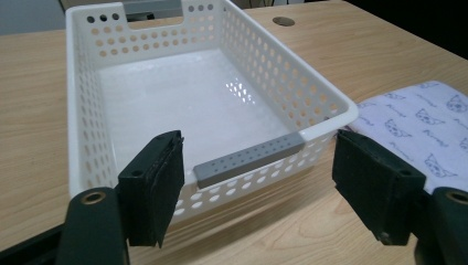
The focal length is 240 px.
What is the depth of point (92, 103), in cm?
22.7
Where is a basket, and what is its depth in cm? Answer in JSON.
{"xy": [200, 76], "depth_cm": 34.6}
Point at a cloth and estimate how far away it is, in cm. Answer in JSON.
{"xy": [413, 118], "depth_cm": 28.0}
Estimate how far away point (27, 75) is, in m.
0.325
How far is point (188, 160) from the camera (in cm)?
24.7
